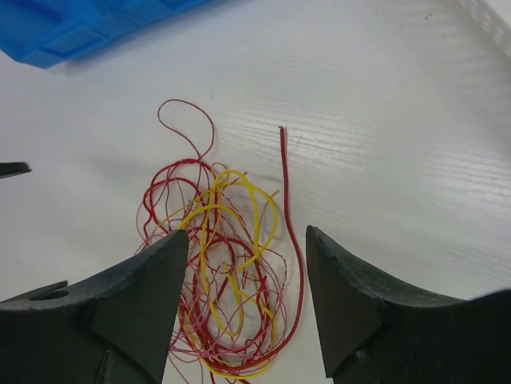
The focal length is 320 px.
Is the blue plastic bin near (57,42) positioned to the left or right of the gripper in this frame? left
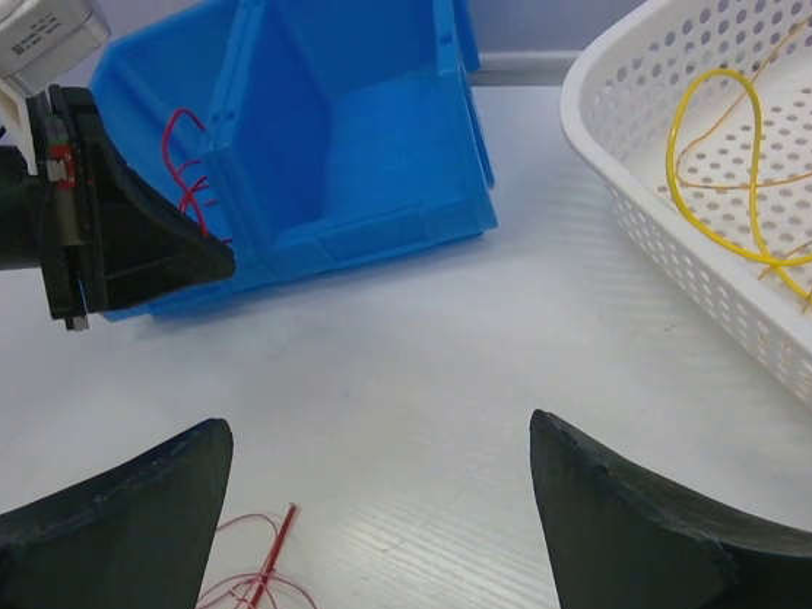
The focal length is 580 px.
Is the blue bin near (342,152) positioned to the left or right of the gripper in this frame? left
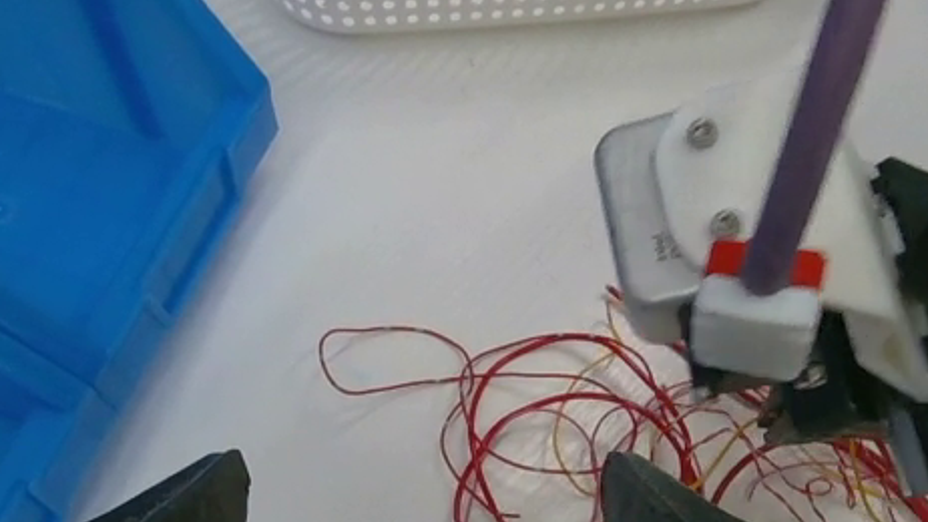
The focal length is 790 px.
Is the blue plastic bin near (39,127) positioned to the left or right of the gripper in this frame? left
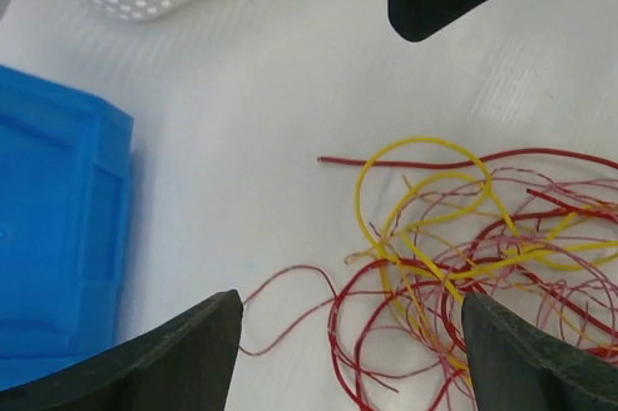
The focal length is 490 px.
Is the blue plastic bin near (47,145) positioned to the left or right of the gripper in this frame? left
